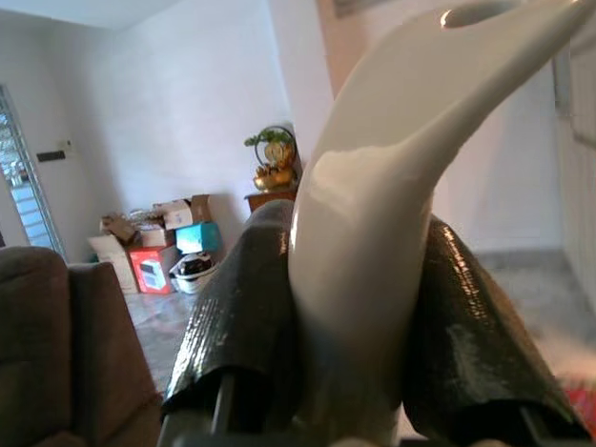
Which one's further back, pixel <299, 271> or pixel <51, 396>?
pixel <51, 396>
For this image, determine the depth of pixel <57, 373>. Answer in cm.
81.7
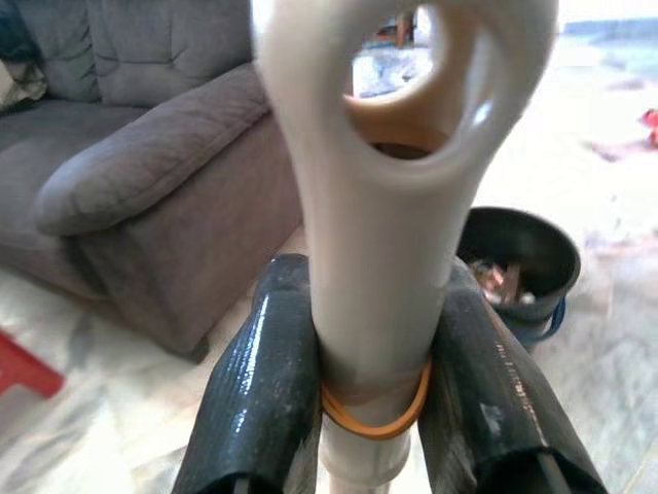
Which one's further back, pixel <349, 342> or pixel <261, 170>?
pixel <261, 170>
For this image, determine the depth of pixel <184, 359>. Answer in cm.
101.3
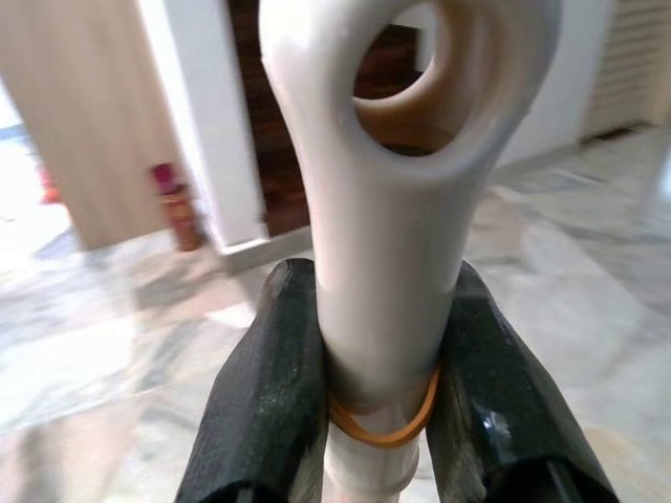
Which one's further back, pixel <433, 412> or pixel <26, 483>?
pixel <26, 483>
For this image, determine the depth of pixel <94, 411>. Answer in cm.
97.8
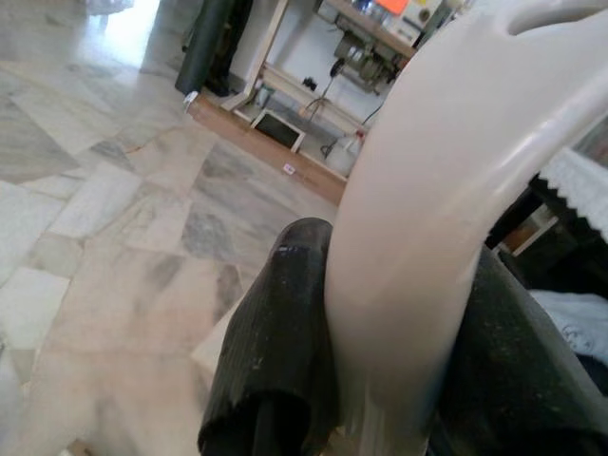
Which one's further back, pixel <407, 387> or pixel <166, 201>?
pixel <166, 201>
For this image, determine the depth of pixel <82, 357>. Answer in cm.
77.7
